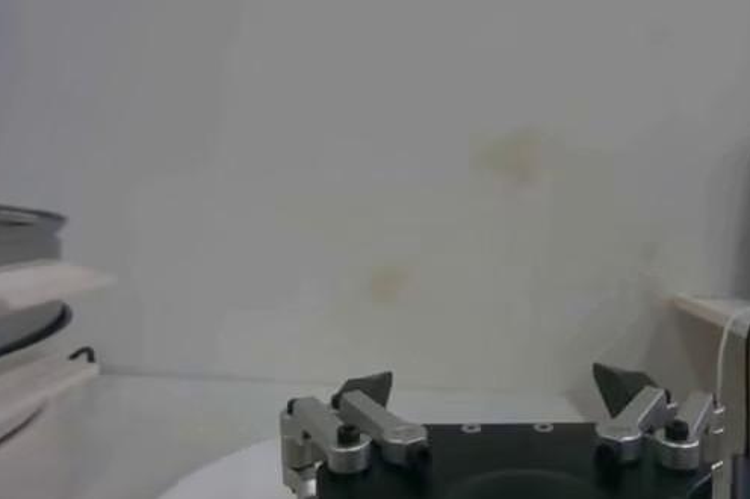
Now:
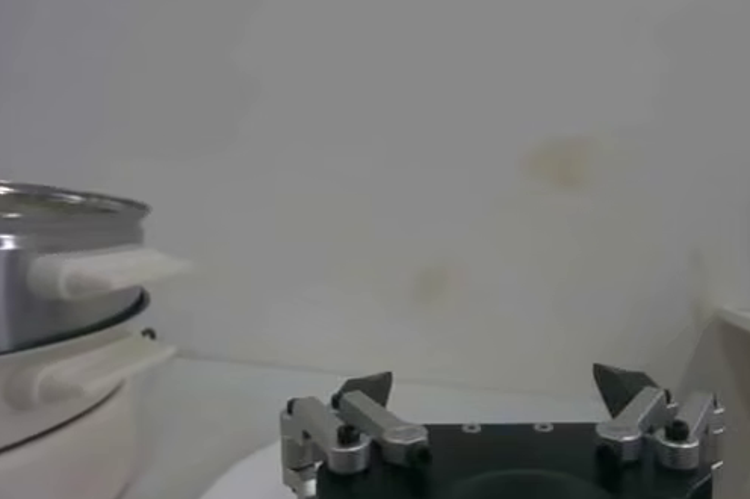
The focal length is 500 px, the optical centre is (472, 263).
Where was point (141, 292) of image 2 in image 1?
[62, 309]
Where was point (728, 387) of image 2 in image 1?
[685, 374]
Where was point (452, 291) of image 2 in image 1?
[407, 291]
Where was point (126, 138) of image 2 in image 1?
[52, 146]
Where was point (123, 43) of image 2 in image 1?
[42, 44]
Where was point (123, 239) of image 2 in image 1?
[36, 254]
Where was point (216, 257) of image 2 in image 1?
[158, 268]
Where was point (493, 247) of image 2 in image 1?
[447, 245]
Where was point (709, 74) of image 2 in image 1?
[654, 65]
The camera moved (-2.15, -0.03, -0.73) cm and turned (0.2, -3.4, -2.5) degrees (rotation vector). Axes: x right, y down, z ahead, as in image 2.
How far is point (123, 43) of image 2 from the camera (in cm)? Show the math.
Same point in image 1: (42, 44)
Lens distortion: small
Without the rotation = (42, 44) rotated by (-0.2, 3.4, 2.5) degrees = (101, 39)
Parallax in x = 101 - 123 = -22 px
Pixels from centre = 101 - 472 = -371 px
Depth = (focal length * move right - pixels from centre * move ahead) / parallax = (500 * (-2.15) - (-371) * (-0.73)) / (-22) = (-1075 - 270.83) / (-22) = -1345.83 / (-22) = 61.2 cm
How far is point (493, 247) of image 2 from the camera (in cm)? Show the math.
Same point in image 1: (447, 245)
Lens distortion: small
Without the rotation = (447, 245) rotated by (-0.2, 3.4, 2.5) degrees = (477, 246)
Parallax in x = 477 - 493 = -16 px
Pixels from centre = 477 - 472 = 5 px
Depth = (focal length * move right - pixels from centre * move ahead) / parallax = (500 * (-2.15) - 5 * (-0.73)) / (-16) = (-1075 - (-3.65)) / (-16) = -1071.35 / (-16) = 67.0 cm
